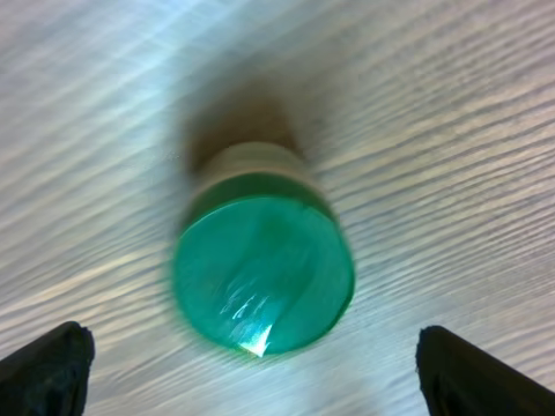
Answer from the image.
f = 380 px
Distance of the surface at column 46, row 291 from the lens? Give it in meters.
0.22 m
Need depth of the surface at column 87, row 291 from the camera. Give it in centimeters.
22 cm
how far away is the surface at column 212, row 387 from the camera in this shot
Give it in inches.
10 in
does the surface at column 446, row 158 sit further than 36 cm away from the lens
nope
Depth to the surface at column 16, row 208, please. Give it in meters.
0.20 m
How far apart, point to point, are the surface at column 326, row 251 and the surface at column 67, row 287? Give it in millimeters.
168 mm
